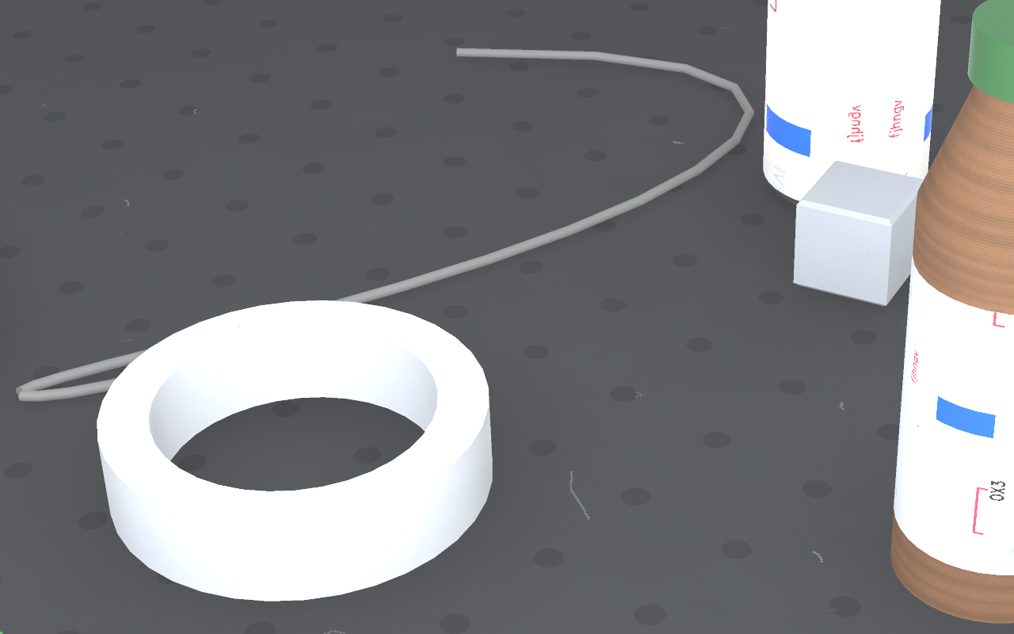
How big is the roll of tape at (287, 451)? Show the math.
Physical span: about 9.9 cm
Edges: (104, 476), (489, 425)
Span in pixels = sqrt((489 - 104)^2 + (476 - 425)^2) = 388 px
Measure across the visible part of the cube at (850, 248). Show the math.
Physical span: about 4.0 cm
Edges: (841, 295), (868, 167)
Span in pixels = sqrt((868 - 841)^2 + (295 - 167)^2) = 131 px
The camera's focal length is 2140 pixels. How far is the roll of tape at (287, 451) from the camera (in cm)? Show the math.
Distance from the camera = focal length * physical span / span in pixels = 2140 * 9.9 / 388 = 54.6 cm
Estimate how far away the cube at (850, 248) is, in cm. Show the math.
Distance from the camera = focal length * physical span / span in pixels = 2140 * 4.0 / 131 = 65.3 cm
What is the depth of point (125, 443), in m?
0.550
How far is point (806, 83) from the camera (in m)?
0.659
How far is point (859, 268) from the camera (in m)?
0.632
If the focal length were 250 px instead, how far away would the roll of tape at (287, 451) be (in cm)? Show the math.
Distance from the camera = focal length * physical span / span in pixels = 250 * 9.9 / 388 = 6.4 cm
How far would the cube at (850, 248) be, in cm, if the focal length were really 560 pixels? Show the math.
Distance from the camera = focal length * physical span / span in pixels = 560 * 4.0 / 131 = 17.1 cm
